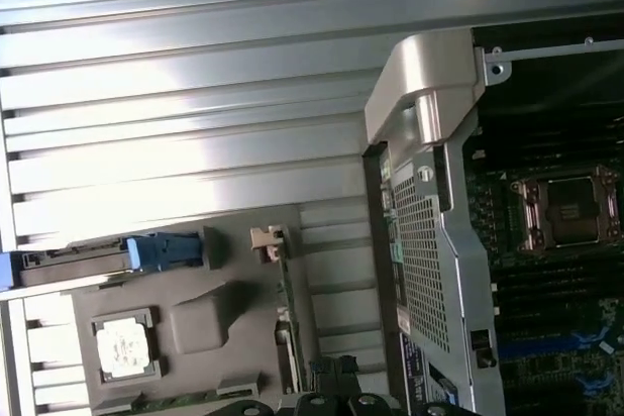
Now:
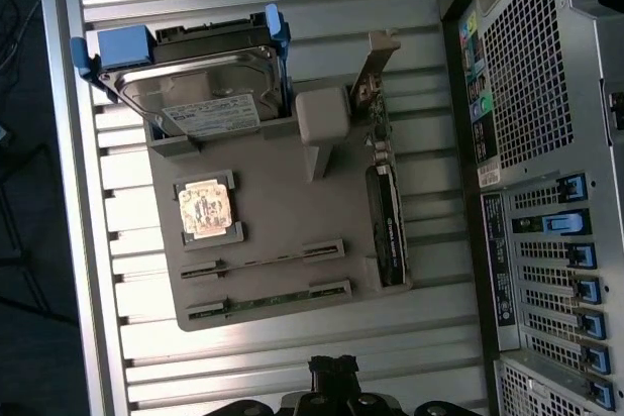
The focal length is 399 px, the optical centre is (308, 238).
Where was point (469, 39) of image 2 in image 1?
[386, 181]
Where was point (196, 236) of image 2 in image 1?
[114, 375]
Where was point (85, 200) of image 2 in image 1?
[8, 333]
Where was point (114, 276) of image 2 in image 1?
[37, 406]
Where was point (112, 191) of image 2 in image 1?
[35, 321]
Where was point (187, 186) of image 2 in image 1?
[105, 324]
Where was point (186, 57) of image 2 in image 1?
[56, 280]
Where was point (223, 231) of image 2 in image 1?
[141, 370]
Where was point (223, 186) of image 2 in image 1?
[141, 325]
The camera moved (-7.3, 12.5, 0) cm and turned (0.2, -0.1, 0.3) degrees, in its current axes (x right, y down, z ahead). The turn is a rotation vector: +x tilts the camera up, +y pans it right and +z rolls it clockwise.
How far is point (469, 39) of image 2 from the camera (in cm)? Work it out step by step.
Same point in image 1: (386, 181)
Lens distortion: small
With the camera's turn undone = (386, 181) rotated by (-0.2, 0.1, -0.3) degrees = (386, 182)
Parallax in y = 182 − 39 = 143 px
Pixels from centre = 182 − 238 = -56 px
Depth = (focal length × move down − pixels from centre × move ahead) ÷ parallax = (399 × 12.5 − (-56) × 0) ÷ 143 = (4987.5 − 0) ÷ 143 = 4987.5 ÷ 143 = 34.9 cm
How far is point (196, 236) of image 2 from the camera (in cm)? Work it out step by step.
Same point in image 1: (114, 375)
Lens distortion: small
With the camera's turn undone = (114, 375) rotated by (-0.2, 0.1, -0.3) degrees = (115, 377)
Parallax in y = 377 − 236 = 141 px
Pixels from centre = 377 − 238 = 139 px
Depth = (focal length × move down − pixels from centre × move ahead) ÷ parallax = (399 × 12.5 − 139 × 0) ÷ 141 = (4987.5 − 0) ÷ 141 = 4987.5 ÷ 141 = 35.4 cm
